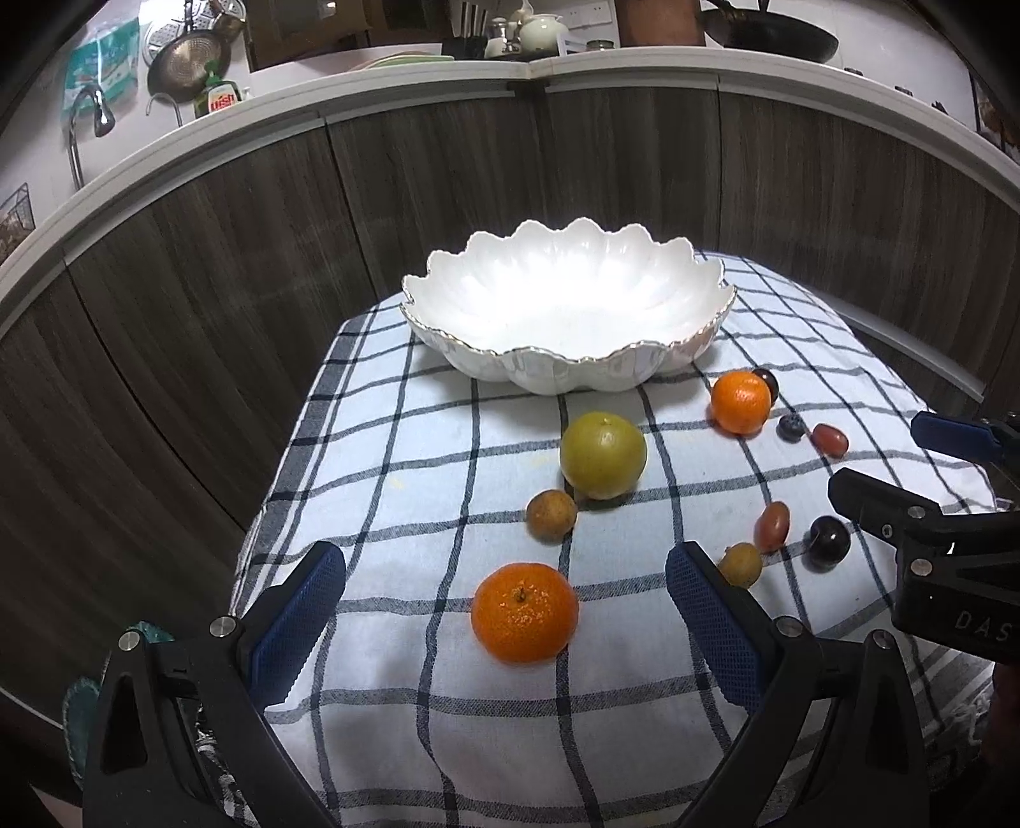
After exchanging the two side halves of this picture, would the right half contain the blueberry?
no

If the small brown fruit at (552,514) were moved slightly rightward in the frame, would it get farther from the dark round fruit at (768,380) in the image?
no

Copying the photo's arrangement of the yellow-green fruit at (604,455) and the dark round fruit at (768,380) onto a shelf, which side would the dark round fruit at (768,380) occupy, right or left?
right

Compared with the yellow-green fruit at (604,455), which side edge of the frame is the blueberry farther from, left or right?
left

